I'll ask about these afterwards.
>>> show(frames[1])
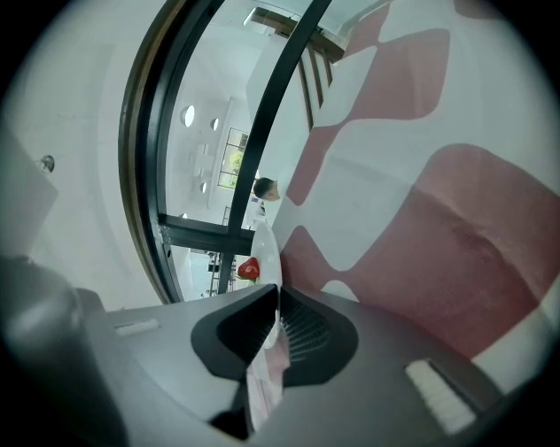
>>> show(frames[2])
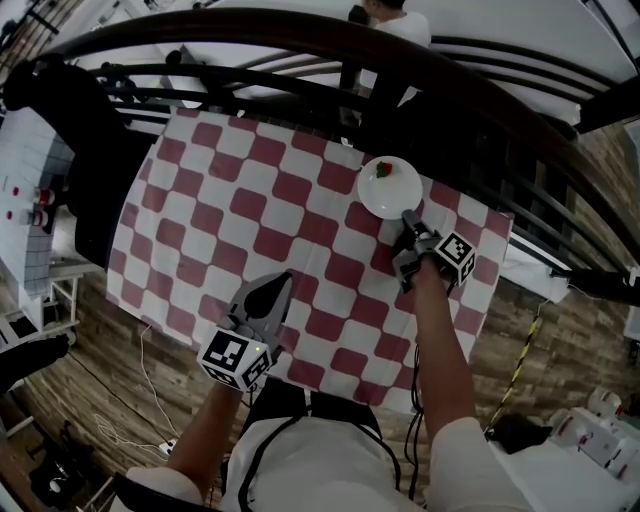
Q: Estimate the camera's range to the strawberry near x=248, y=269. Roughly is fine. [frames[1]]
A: 18 cm
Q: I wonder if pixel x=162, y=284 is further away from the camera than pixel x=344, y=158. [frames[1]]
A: yes
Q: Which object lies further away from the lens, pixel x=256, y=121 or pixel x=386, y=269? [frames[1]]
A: pixel x=256, y=121
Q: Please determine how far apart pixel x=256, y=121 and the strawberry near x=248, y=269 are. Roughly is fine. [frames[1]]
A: 23 cm
